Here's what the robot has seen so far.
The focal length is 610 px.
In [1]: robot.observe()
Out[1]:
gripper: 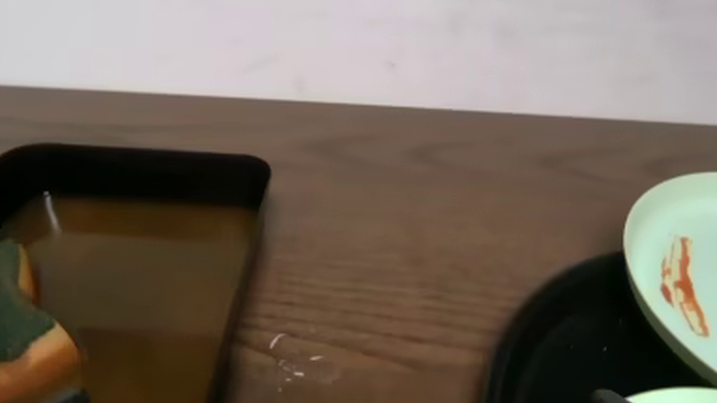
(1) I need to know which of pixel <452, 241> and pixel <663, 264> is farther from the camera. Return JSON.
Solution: {"answer": "pixel <452, 241>"}
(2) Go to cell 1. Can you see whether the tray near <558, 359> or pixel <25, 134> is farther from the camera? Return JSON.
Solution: {"answer": "pixel <25, 134>"}
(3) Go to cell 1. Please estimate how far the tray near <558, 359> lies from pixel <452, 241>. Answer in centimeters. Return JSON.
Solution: {"answer_cm": 11.8}
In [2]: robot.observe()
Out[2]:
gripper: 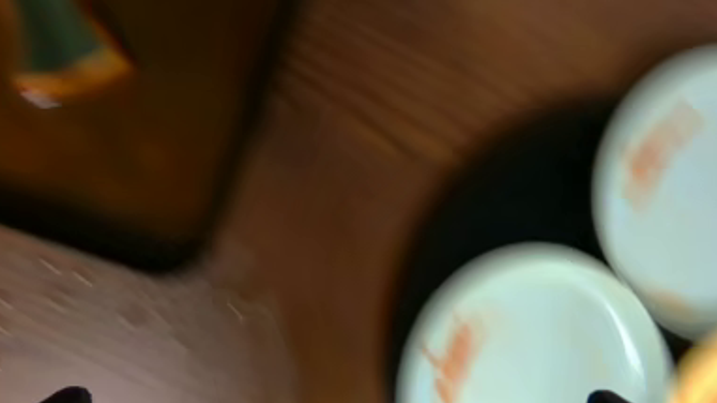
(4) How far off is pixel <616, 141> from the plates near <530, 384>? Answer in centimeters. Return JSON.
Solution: {"answer_cm": 16.8}
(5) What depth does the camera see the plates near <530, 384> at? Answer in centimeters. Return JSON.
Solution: {"answer_cm": 39.9}
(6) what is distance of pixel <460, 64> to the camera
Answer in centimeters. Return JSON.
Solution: {"answer_cm": 40.5}
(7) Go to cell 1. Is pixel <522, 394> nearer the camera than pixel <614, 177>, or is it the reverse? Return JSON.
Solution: {"answer": "pixel <522, 394>"}
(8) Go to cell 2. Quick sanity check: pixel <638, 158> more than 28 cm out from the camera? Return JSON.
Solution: {"answer": true}
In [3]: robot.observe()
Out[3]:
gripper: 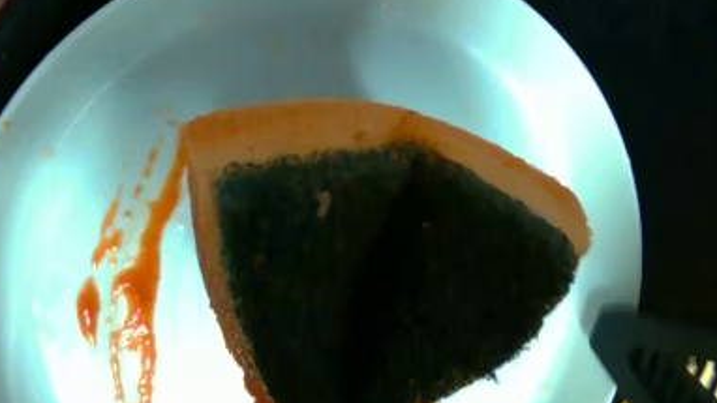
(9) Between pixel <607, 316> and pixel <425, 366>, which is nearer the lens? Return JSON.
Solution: {"answer": "pixel <425, 366>"}
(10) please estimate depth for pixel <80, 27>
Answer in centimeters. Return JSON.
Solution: {"answer_cm": 13.9}
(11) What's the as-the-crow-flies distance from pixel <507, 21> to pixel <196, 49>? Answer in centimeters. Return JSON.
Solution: {"answer_cm": 8.5}
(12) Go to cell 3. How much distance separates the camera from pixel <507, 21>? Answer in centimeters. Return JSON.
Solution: {"answer_cm": 17.0}
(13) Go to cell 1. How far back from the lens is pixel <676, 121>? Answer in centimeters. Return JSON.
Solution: {"answer_cm": 61.8}
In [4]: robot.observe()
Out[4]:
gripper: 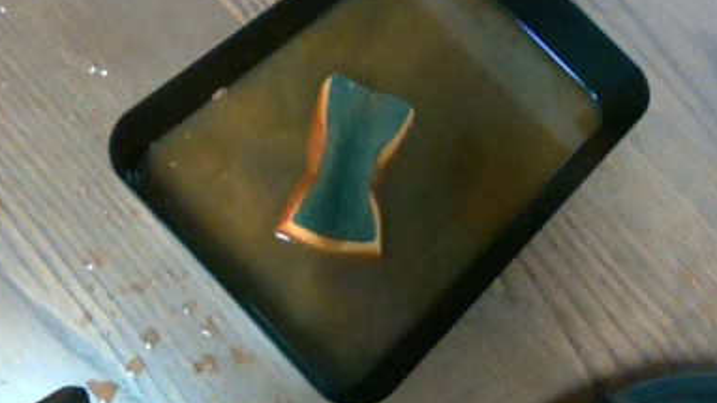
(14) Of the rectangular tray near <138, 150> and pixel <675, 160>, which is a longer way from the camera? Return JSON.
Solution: {"answer": "pixel <675, 160>"}
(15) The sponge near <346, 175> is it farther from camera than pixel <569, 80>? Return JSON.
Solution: {"answer": false}
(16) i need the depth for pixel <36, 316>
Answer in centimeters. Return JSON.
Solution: {"answer_cm": 30.0}
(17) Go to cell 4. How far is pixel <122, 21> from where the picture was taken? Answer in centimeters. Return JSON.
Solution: {"answer_cm": 35.1}
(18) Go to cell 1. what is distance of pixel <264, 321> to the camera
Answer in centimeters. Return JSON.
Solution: {"answer_cm": 34.5}
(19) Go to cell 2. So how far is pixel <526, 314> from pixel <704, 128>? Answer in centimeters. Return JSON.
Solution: {"answer_cm": 17.4}
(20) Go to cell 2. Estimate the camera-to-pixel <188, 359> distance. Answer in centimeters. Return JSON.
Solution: {"answer_cm": 35.0}
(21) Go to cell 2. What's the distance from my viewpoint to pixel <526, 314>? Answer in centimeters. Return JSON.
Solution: {"answer_cm": 40.2}
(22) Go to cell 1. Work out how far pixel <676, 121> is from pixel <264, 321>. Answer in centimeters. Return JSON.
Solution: {"answer_cm": 48.4}
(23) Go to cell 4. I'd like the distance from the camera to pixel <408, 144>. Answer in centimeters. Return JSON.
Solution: {"answer_cm": 36.7}
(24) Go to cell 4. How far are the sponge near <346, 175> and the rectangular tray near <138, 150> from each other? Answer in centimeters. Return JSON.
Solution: {"answer_cm": 11.2}
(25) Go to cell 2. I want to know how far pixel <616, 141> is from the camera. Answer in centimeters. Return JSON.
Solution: {"answer_cm": 39.7}
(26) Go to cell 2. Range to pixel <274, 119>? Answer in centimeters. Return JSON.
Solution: {"answer_cm": 37.2}
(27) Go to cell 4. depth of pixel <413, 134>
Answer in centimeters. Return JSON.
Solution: {"answer_cm": 37.0}
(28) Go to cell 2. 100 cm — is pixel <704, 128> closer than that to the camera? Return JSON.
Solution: {"answer": true}
